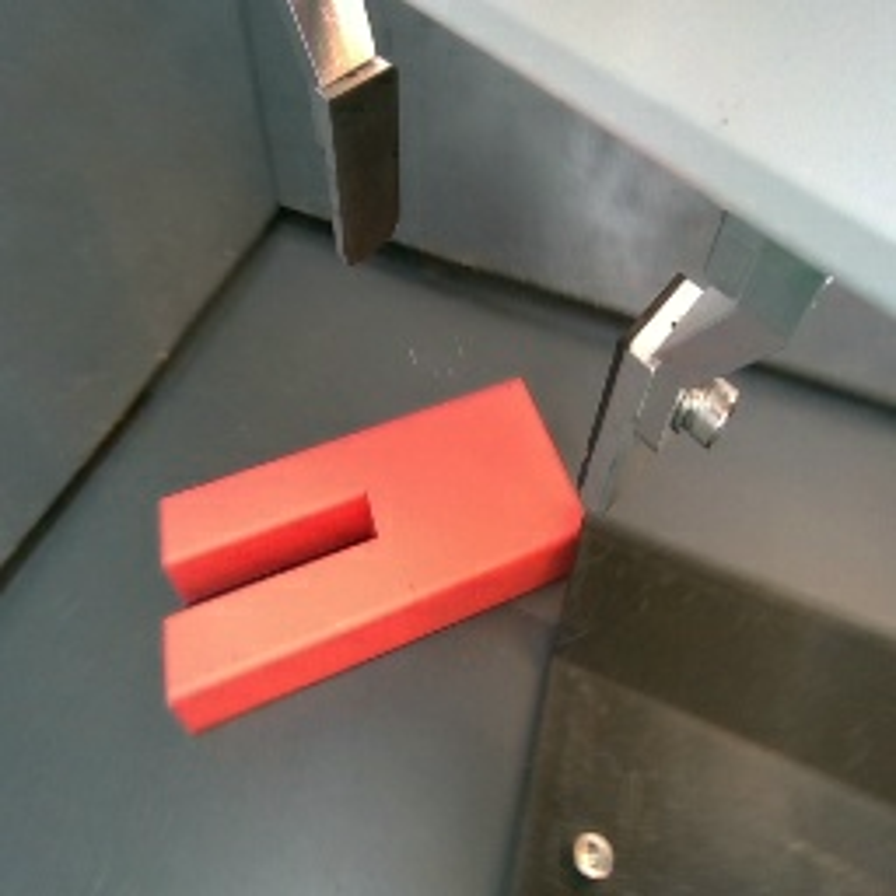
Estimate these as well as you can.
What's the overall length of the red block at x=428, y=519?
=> The longest visible dimension of the red block at x=428, y=519 is 14.9 cm.
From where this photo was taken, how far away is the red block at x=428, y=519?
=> From the viewpoint of this photo, the red block at x=428, y=519 is 20.5 cm away.
